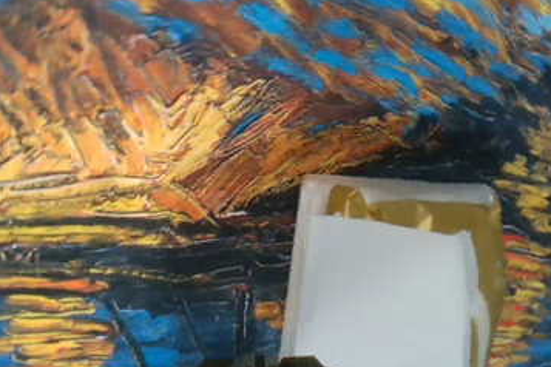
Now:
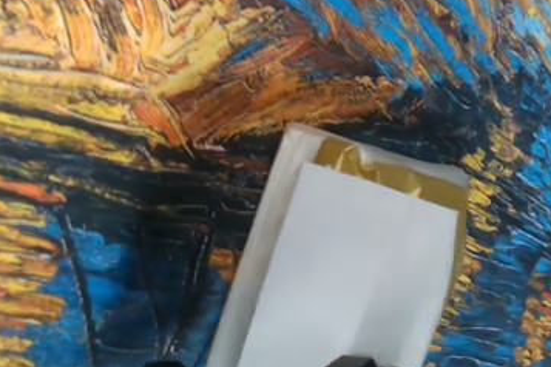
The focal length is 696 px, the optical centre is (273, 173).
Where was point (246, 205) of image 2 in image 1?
[280, 258]
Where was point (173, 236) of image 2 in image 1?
[214, 300]
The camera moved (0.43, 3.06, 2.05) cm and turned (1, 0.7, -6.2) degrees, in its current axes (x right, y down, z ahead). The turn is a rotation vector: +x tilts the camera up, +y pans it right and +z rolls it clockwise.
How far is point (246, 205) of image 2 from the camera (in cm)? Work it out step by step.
Same point in image 1: (280, 258)
Lens distortion: small
With the camera's turn undone = (280, 258) rotated by (-1, -0.7, 6.2) degrees = (262, 270)
Parallax in y = 270 − 205 = 65 px
Pixels from centre = 270 − 173 = 97 px
Depth = (focal length × move down − pixels from centre × move ahead) / parallax = (696 × 3.06 − 97 × 2.05) / 65 = (2129.76 − 198.85) / 65 = 1930.91 / 65 = 29.7 cm
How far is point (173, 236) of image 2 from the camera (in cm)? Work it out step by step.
Same point in image 1: (214, 300)
Lens distortion: small
With the camera's turn undone = (214, 300) rotated by (-1, -0.7, 6.2) degrees = (191, 305)
Parallax in y = 305 − 236 = 69 px
Pixels from centre = 305 − 173 = 132 px
Depth = (focal length × move down − pixels from centre × move ahead) / parallax = (696 × 3.06 − 132 × 2.05) / 69 = (2129.76 − 270.6) / 69 = 1859.16 / 69 = 26.9 cm
